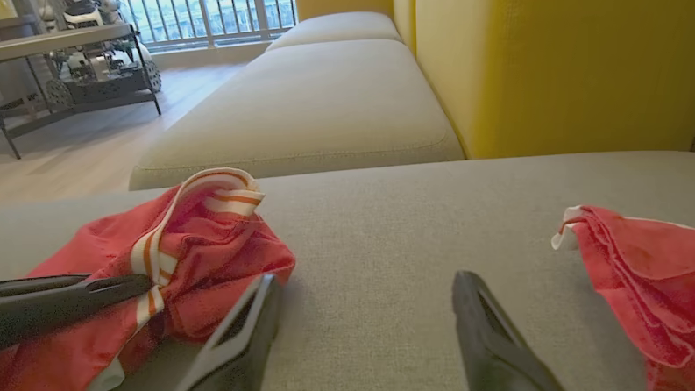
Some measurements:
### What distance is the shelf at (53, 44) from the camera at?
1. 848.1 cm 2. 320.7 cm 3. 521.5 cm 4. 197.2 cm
4

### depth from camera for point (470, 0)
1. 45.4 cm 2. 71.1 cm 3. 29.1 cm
2

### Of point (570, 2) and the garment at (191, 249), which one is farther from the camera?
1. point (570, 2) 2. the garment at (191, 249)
1

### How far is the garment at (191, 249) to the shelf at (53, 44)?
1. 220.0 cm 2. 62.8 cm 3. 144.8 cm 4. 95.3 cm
1

